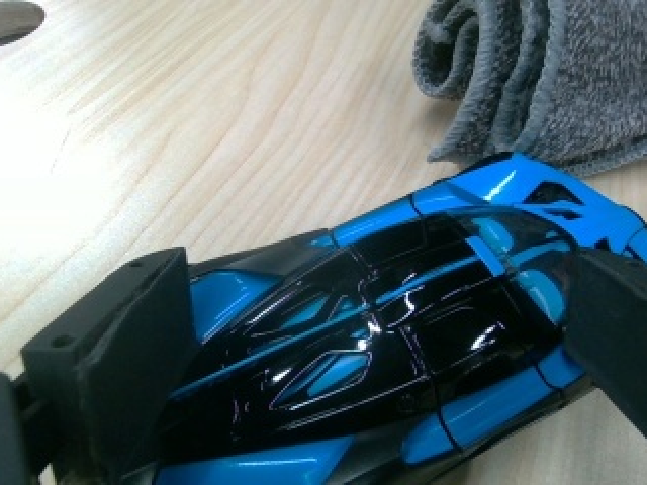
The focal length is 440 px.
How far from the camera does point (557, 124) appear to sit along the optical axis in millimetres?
138

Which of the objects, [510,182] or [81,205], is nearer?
[510,182]

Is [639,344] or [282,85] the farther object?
[282,85]

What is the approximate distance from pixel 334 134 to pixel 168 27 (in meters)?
0.119

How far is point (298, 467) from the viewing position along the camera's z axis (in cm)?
7.4

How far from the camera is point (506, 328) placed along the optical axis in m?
0.096

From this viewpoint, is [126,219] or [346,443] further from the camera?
[126,219]

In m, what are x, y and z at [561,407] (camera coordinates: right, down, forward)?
(0.058, 0.040, 0.104)

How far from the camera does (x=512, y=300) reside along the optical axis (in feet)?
0.320

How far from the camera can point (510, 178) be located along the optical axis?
0.125m

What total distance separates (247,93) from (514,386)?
6.19 inches

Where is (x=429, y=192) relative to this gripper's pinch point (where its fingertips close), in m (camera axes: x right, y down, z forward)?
(0.017, -0.022, 0.011)

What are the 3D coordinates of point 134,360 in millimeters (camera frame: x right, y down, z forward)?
(-29, 18, 68)

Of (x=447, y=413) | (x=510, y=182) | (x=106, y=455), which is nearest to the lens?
(x=106, y=455)

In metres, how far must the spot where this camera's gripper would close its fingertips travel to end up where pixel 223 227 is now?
0.061

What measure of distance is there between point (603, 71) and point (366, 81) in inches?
3.73

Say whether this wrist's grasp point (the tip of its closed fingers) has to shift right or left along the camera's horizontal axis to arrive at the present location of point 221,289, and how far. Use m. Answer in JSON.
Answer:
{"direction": "left", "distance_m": 0.034}

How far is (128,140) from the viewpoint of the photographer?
6.97 inches

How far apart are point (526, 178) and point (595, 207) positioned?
0.065 ft

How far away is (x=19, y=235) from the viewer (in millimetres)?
150

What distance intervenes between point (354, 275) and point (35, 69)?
7.73 inches

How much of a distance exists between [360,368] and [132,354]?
4.0 centimetres

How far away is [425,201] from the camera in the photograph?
12.1 cm

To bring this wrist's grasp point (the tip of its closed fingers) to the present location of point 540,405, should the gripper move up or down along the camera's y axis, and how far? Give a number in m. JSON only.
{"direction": "down", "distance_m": 0.029}

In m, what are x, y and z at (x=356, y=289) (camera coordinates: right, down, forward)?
(0.008, 0.011, 0.099)

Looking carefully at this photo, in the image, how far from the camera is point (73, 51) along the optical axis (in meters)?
0.215

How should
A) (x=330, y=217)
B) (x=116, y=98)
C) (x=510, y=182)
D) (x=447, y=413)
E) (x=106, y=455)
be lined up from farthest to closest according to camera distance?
(x=116, y=98)
(x=330, y=217)
(x=510, y=182)
(x=447, y=413)
(x=106, y=455)
